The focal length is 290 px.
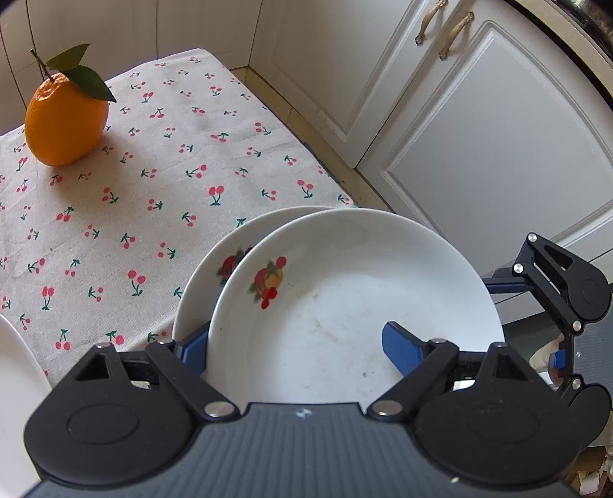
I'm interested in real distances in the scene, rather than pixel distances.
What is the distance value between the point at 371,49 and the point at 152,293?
2.399ft

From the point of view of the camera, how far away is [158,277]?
174 mm

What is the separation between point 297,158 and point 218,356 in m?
0.187

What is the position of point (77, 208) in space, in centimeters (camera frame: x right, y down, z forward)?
(-17.9, -3.9, 17.1)

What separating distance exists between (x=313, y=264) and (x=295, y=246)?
1.7 centimetres

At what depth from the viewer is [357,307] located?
0.174 m

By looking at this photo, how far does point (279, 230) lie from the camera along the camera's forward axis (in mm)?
152

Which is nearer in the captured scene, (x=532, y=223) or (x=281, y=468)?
(x=281, y=468)

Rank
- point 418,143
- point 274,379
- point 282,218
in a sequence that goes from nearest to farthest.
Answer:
point 274,379, point 282,218, point 418,143

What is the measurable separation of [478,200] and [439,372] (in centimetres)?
66.9

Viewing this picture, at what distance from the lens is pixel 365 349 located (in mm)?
164

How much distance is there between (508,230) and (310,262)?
0.631 metres

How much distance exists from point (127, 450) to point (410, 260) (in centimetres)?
18.2

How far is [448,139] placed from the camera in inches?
22.58

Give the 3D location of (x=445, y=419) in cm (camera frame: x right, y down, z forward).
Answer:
(3.3, 3.7, 5.2)

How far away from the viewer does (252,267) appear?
0.473ft

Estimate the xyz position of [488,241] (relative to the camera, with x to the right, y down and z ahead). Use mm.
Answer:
(476, -42, 622)

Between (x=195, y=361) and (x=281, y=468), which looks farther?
(x=195, y=361)

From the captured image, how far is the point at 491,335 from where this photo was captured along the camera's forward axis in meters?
0.150

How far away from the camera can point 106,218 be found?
0.177m

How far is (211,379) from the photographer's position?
0.117m

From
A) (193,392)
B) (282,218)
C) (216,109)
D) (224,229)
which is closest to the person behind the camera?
(193,392)
